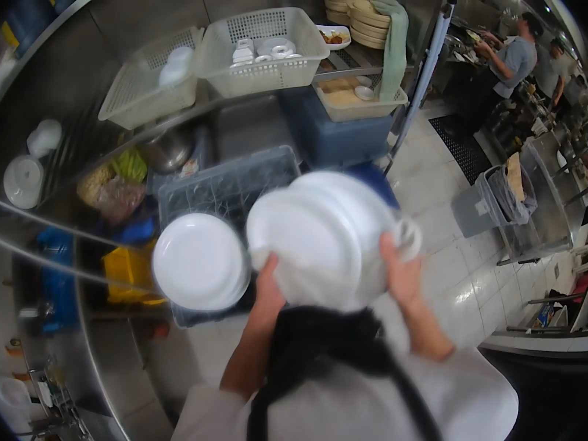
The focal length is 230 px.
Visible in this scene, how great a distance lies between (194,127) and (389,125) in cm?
85.1

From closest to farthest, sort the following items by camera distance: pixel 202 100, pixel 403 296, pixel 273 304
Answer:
pixel 403 296 < pixel 273 304 < pixel 202 100

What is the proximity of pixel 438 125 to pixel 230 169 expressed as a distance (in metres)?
2.06

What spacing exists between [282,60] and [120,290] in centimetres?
111.2

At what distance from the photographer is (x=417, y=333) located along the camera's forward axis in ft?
0.99

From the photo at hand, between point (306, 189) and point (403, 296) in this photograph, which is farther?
point (306, 189)

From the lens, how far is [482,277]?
1.35m

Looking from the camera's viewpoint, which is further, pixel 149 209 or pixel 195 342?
pixel 195 342

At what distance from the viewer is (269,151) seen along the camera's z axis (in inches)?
29.01

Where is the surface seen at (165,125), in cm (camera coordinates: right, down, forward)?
(-34.8, -25.8, 50.7)

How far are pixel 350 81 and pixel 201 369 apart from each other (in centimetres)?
185.5

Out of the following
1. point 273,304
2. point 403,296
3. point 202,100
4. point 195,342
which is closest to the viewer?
point 403,296

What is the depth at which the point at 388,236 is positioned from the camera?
305 millimetres

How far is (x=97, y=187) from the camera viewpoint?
2.603 ft

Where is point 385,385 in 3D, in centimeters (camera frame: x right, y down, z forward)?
(10.9, 19.4, 20.0)

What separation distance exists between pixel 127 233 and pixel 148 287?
0.32m

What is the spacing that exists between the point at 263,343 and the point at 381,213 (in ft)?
1.12

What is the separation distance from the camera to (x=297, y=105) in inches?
32.29

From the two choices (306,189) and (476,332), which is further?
(476,332)

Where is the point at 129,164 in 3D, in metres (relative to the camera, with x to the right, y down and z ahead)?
(-0.784, -0.265, 0.858)

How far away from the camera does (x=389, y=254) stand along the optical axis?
305 millimetres

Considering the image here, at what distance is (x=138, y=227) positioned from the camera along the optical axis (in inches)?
38.49

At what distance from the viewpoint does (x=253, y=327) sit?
43.5 centimetres
